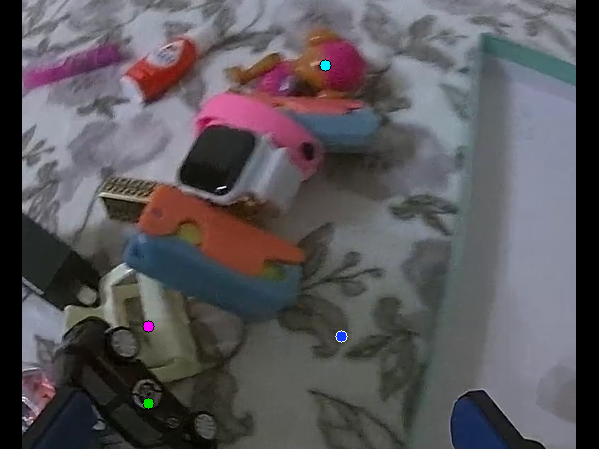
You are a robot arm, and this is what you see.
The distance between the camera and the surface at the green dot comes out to 0.134 meters.
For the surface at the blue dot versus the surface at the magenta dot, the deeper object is the surface at the blue dot.
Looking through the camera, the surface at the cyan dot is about 0.229 meters away.
